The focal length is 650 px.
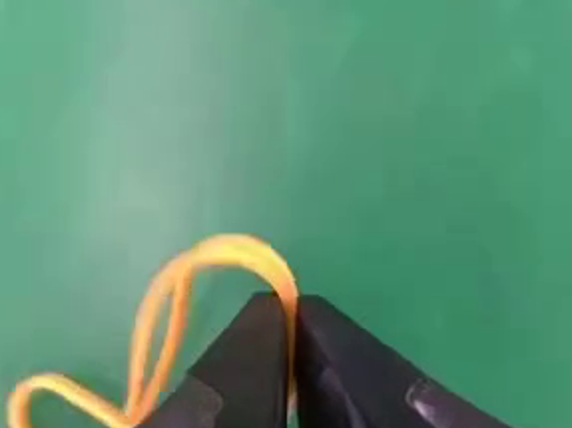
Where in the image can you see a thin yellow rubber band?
(164, 329)

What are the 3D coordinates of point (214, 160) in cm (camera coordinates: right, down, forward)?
(-1.6, -1.2, 14.4)

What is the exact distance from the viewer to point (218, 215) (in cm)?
14.3

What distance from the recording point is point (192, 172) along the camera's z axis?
14.4cm

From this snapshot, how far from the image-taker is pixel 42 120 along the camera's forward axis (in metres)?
0.144

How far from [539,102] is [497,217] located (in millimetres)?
28

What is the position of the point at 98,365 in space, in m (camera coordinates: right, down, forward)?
(-0.041, 0.033, 0.138)

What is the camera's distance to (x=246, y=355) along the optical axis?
0.081 meters

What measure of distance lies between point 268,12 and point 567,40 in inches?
2.65

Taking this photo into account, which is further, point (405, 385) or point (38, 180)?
point (38, 180)

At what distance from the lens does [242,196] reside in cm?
14.3

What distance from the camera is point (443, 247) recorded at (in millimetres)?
143

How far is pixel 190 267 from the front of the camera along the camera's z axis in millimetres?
141

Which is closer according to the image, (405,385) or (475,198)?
(405,385)

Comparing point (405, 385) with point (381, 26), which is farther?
point (381, 26)

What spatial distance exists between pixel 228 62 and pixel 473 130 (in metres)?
0.057

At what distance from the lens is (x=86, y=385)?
137 mm

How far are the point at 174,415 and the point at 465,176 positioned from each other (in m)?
0.099
